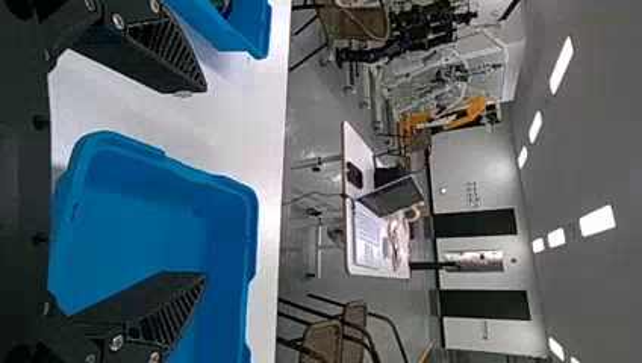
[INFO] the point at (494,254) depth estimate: 8492 mm
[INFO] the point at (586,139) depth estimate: 4376 mm
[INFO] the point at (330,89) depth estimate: 3193 mm
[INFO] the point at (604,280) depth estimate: 4299 mm
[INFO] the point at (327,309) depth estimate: 2582 mm
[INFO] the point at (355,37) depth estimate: 2140 mm
